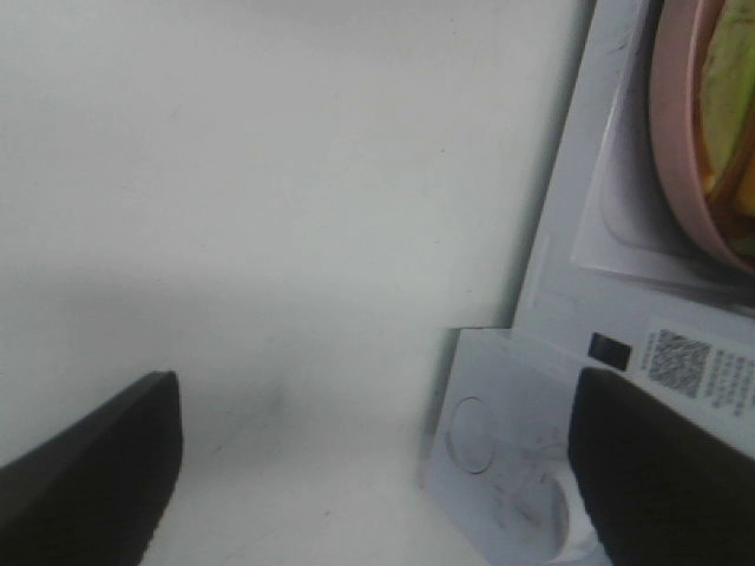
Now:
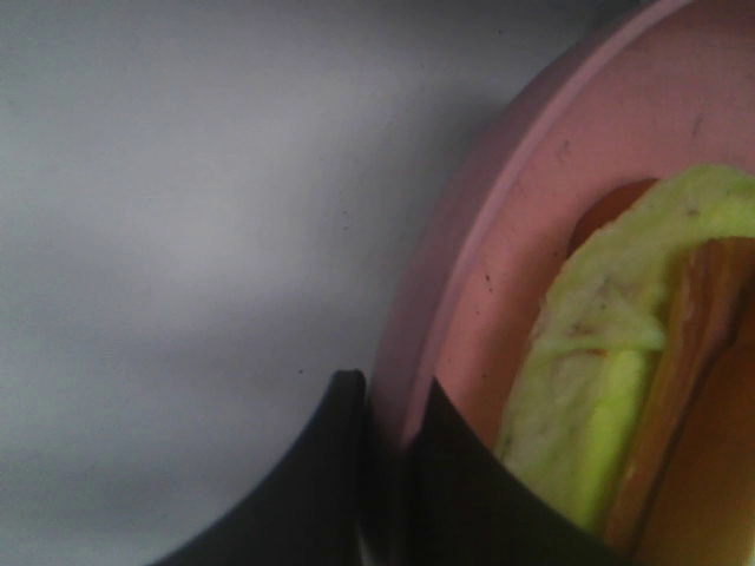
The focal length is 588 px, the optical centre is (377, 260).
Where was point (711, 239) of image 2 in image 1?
out of view
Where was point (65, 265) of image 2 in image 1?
[284, 81]
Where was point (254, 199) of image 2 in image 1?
[388, 18]
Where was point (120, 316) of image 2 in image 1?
[322, 115]
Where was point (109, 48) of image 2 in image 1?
out of view
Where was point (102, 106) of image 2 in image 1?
out of view
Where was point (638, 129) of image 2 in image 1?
out of view
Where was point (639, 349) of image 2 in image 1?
out of view
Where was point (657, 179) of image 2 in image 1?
out of view
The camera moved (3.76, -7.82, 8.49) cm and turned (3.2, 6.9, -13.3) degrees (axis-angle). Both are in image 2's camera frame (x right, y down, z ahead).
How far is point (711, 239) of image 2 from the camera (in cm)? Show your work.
Match in image 1: out of view, so can't triangulate
Depth ~ 13.0 cm
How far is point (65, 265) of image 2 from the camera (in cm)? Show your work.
Match in image 1: (284, 81)
Lens distortion: small
Corrected for the turn = (284, 81) rotated by (-3.2, -6.9, 13.3) degrees = (253, 88)
Disparity in x = 253 - 65 = 188 px
Pixels from centre = 253 - 377 = -124 px
Depth = (focal length * move right - pixels from centre * move ahead) / disparity = (588 * 3.76 - (-124) * 8.49) / 188 = (2210.88 - (-1052.76)) / 188 = 3263.64 / 188 = 17.4 cm
